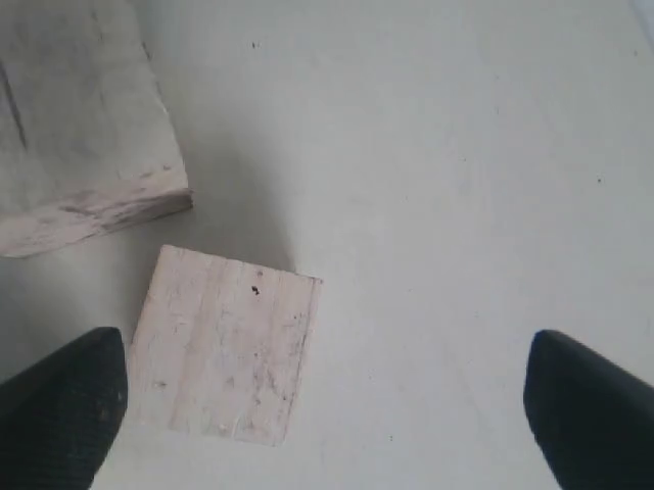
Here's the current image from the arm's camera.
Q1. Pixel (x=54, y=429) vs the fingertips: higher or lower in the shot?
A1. Lower

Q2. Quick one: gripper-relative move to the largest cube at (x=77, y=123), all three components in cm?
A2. Left by 7.7 cm, up by 4.6 cm and forward by 6.0 cm

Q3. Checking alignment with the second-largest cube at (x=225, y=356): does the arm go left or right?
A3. Left

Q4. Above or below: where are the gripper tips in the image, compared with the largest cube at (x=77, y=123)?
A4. Below

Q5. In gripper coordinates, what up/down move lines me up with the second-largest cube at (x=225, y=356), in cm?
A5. Down by 2.5 cm

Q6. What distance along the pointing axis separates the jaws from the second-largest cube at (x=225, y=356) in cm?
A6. About 3.7 cm

